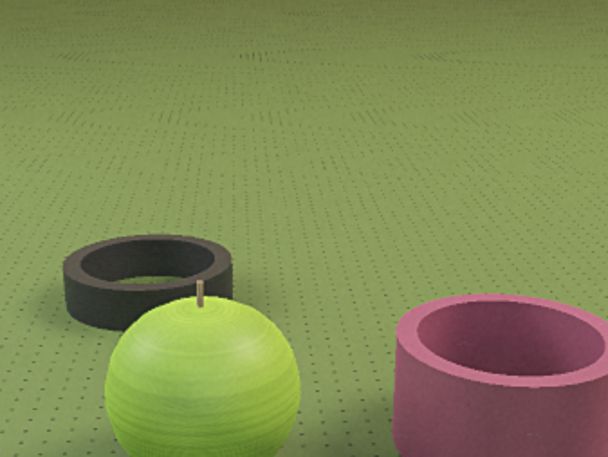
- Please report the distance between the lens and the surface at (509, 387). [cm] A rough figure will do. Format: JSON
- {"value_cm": 35}
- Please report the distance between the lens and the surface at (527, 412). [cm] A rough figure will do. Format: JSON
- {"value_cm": 36}
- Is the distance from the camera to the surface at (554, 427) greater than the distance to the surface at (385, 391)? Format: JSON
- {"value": false}
